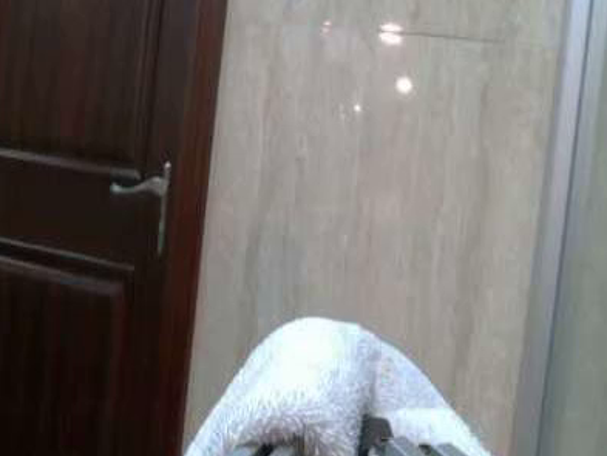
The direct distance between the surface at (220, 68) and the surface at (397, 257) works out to 37.0 cm.
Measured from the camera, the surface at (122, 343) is 99.1 cm away.
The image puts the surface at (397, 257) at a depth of 76.3 cm.
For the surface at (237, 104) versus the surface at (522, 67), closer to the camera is the surface at (522, 67).
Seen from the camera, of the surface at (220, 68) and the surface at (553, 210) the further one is the surface at (220, 68).
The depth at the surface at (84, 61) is 104.4 cm.
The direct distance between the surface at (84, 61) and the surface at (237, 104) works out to 40.2 cm.
